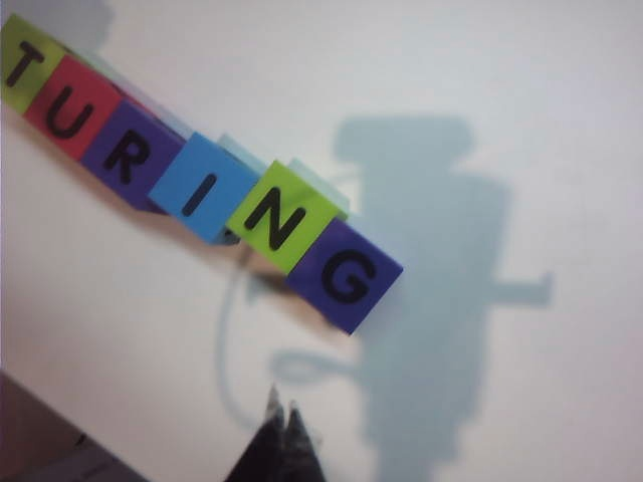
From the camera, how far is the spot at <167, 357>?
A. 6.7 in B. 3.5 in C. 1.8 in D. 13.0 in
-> D
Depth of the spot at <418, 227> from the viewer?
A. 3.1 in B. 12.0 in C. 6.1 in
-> B
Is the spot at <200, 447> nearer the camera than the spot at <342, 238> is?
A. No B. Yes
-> A
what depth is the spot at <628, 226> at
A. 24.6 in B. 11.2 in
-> B
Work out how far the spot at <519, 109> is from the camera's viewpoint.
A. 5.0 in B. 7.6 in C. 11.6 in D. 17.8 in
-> C
